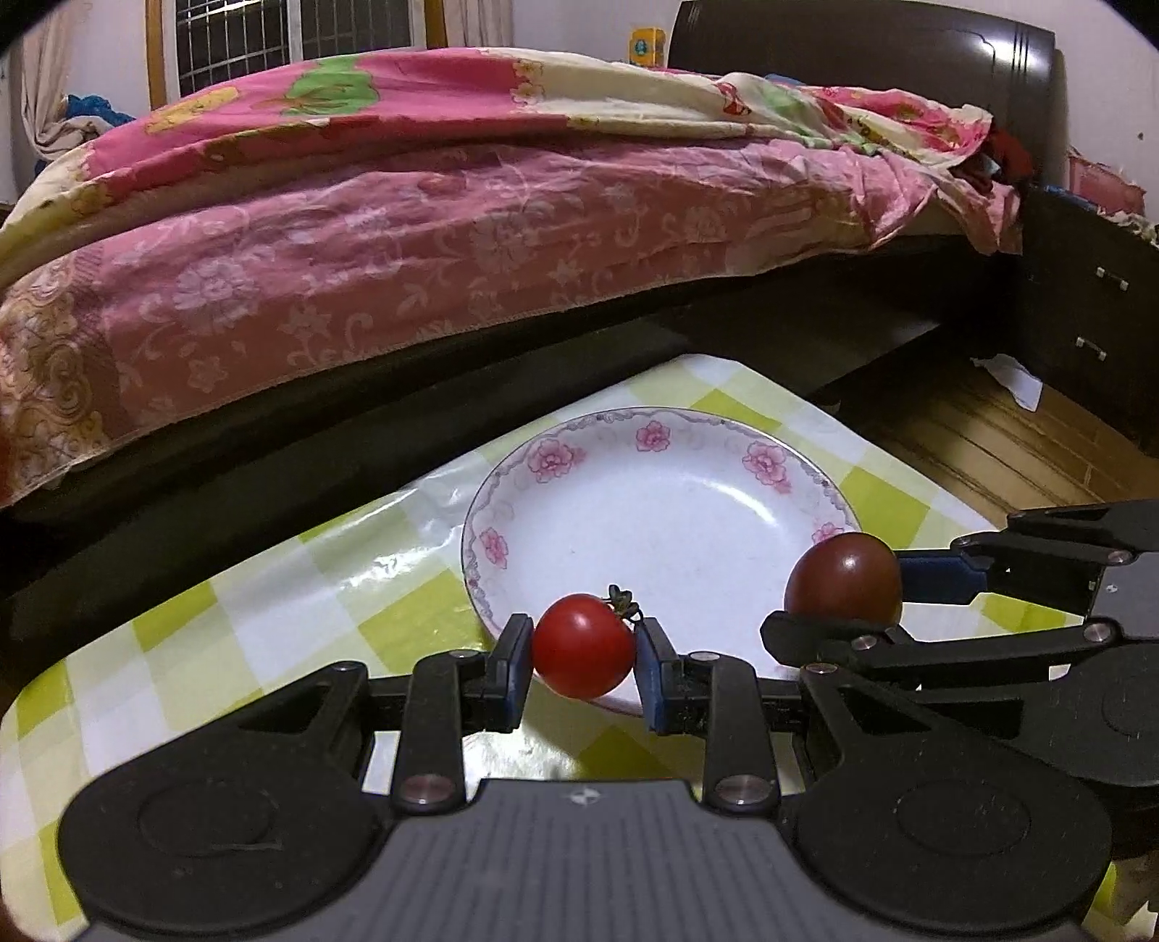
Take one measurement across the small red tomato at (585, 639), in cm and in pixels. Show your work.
True span: about 2.8 cm
Edges: (577, 699), (592, 595)
Apparent span = sqrt((592 - 577)^2 + (699 - 595)^2) = 105 px
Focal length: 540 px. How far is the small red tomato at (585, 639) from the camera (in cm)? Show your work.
Depth = focal length * true span / apparent span = 540 * 2.8 / 105 = 14.4 cm
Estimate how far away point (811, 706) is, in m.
0.084
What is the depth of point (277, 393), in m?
0.249
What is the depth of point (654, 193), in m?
0.320
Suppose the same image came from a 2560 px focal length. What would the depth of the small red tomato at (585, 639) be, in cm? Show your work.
Depth = focal length * true span / apparent span = 2560 * 2.8 / 105 = 68.3 cm
